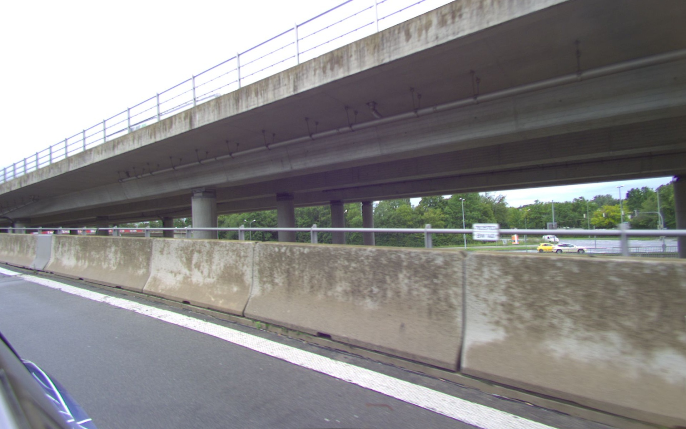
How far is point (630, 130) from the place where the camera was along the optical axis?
13.4m

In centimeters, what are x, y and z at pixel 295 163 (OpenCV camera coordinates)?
(-162, -184, 1362)

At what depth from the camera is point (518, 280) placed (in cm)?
3403

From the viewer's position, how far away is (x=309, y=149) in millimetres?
13048

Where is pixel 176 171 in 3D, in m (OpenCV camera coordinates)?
(-7.12, -1.79, 15.75)

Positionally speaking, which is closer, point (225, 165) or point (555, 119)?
point (555, 119)

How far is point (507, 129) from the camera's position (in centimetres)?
928

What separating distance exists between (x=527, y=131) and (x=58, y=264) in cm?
1293

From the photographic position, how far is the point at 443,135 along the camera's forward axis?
10.2m

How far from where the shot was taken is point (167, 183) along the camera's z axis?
18874 mm

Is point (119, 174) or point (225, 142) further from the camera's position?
point (119, 174)

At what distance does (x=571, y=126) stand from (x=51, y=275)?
1410 cm

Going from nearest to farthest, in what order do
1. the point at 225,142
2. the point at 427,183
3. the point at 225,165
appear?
the point at 225,142
the point at 225,165
the point at 427,183

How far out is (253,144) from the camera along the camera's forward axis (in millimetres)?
13852

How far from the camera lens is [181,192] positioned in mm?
18656

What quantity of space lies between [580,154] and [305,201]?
75.4ft

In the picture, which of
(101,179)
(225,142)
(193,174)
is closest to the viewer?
(225,142)

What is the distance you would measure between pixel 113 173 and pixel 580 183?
31.9 meters

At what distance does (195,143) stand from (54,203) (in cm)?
2276

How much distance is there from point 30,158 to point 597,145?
1167 inches

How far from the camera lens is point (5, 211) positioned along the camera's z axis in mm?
34862

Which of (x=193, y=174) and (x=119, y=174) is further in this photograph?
(x=119, y=174)

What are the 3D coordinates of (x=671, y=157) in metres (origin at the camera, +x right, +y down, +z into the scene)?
(17.35, -2.83, 18.50)
